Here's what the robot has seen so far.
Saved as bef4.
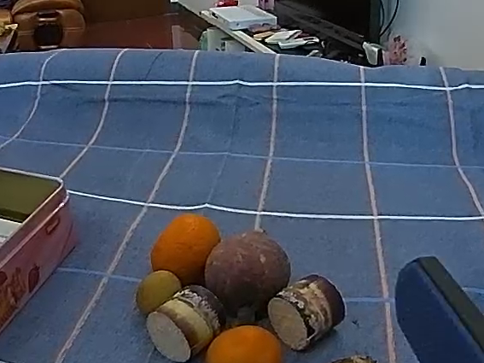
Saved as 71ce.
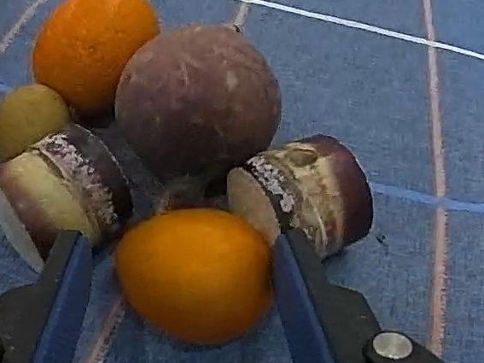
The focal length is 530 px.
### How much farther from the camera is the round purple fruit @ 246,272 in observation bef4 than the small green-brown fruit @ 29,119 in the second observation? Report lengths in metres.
0.119 metres.

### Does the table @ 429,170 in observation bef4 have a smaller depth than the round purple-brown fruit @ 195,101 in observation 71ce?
No.

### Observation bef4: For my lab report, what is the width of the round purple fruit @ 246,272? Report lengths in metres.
0.046 metres.

